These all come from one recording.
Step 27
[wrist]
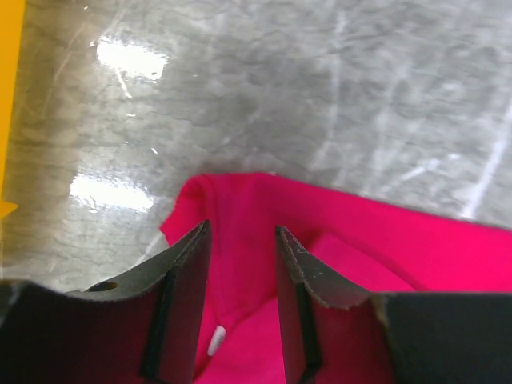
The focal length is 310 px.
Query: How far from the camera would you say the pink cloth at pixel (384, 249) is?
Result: ~0.207 m
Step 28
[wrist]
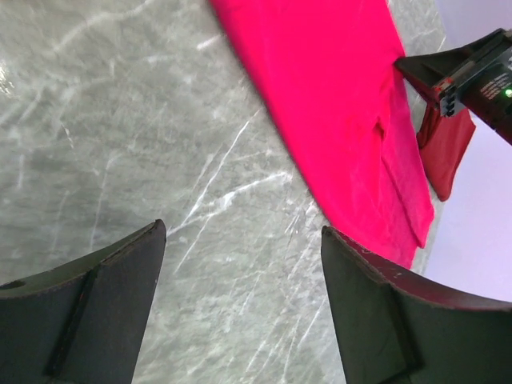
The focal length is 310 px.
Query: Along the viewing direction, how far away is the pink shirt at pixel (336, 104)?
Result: ~0.371 m
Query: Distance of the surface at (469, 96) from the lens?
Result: ~0.375 m
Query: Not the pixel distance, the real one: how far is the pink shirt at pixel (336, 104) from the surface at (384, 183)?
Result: ~0.190 m
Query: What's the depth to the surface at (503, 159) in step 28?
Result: ~0.775 m
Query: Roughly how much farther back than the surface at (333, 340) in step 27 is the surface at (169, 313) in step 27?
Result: ~0.031 m
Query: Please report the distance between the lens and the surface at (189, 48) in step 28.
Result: ~0.238 m
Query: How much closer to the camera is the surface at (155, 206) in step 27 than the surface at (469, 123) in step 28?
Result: 0.561 m
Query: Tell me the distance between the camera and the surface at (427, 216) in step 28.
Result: ~0.682 m
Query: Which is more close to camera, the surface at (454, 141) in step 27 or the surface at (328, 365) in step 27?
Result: the surface at (328, 365) in step 27
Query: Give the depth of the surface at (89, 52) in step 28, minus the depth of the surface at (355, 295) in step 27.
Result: 0.123 m
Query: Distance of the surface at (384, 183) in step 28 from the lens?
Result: ~0.498 m
